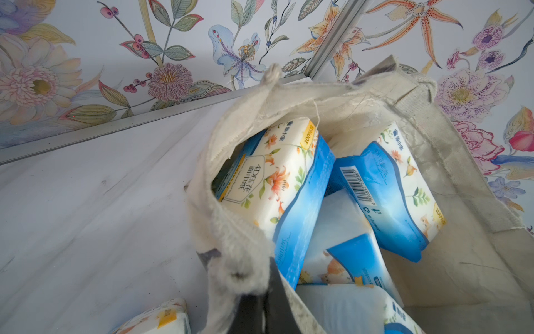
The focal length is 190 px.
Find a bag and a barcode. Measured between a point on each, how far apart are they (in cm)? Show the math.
Bag: pixel (473, 268), depth: about 19.9 cm
Barcode: pixel (351, 173), depth: about 18.1 cm
Gap across the image: about 16.9 cm
Depth gap = 19.9 - 18.1 = 1.8 cm
Distance = sqrt(gap across the image^2 + depth gap^2) = sqrt(16.9^2 + 1.8^2) = 17.0 cm
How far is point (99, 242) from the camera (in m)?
0.261
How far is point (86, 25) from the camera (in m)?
0.232
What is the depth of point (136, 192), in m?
0.303
